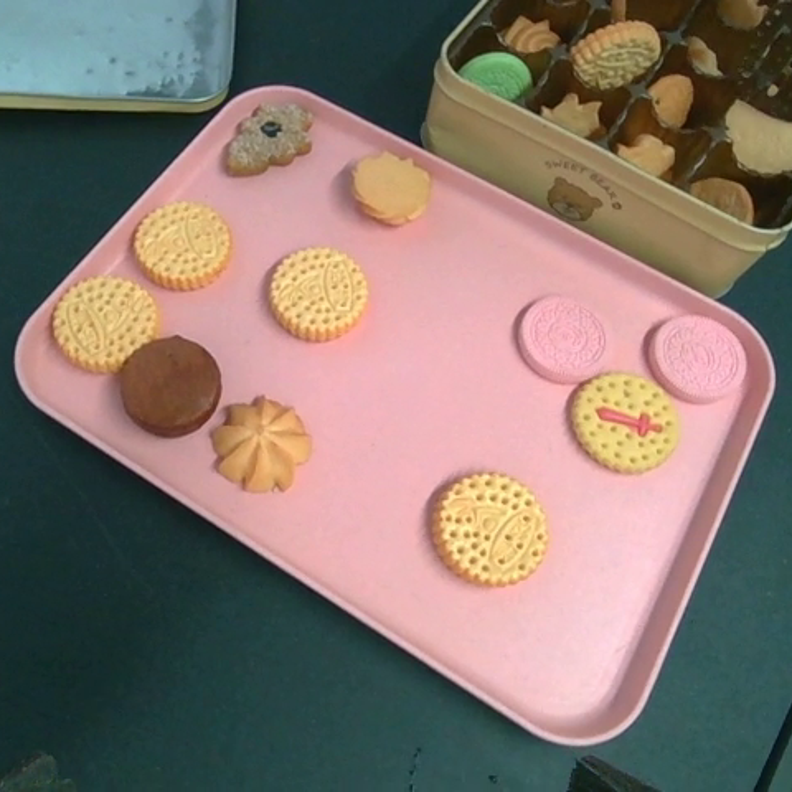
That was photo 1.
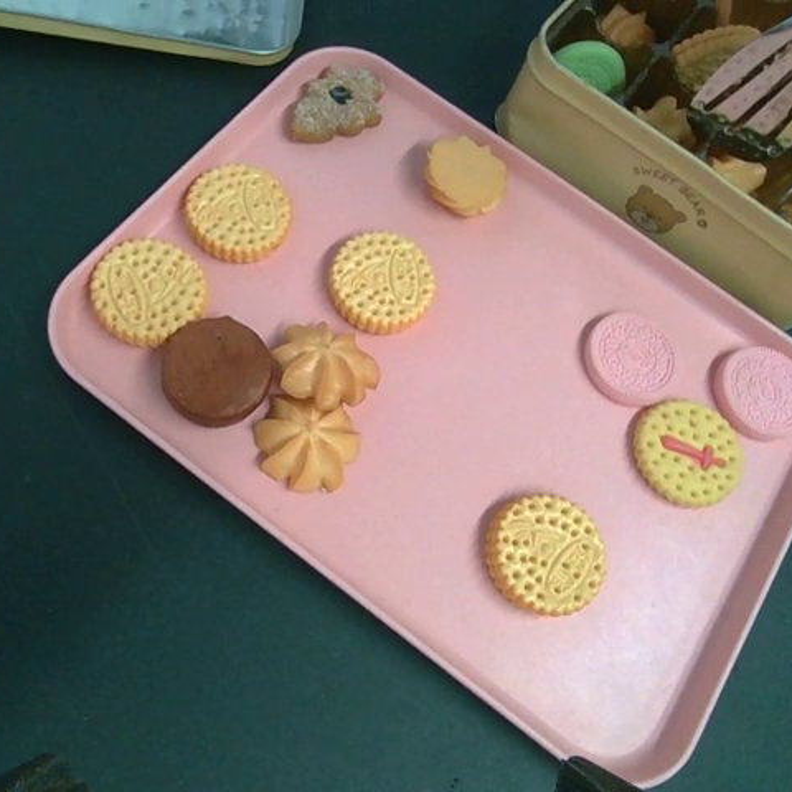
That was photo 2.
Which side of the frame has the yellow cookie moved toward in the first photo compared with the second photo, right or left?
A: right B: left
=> B
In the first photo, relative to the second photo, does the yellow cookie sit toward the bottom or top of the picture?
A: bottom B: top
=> B
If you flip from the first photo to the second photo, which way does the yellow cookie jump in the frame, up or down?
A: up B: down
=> B
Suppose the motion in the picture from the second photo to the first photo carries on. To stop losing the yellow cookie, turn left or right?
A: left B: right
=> A
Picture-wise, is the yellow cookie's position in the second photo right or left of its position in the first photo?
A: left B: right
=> B
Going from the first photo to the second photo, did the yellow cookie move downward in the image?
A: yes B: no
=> A
